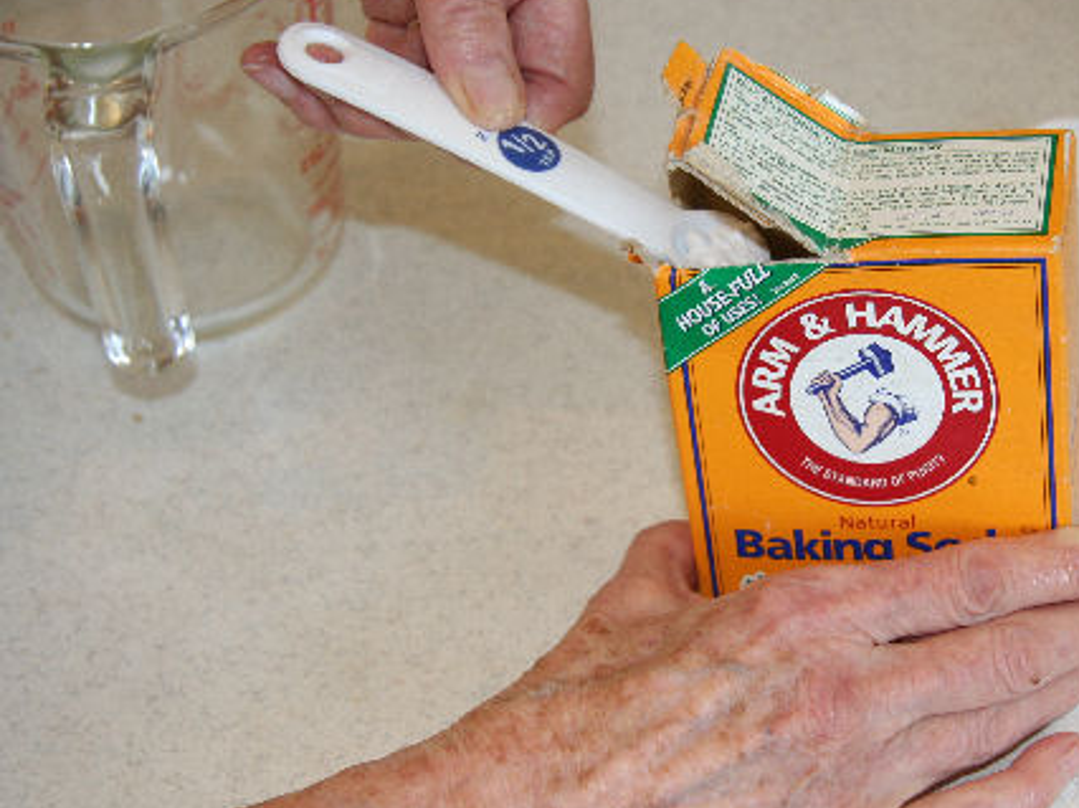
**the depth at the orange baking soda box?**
The estimated depth of the orange baking soda box from the camera is 593 mm.

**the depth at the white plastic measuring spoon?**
The estimated depth of the white plastic measuring spoon from the camera is 629 mm.

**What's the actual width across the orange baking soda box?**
A grasp on the orange baking soda box requires a jaw opening of about 89 mm.

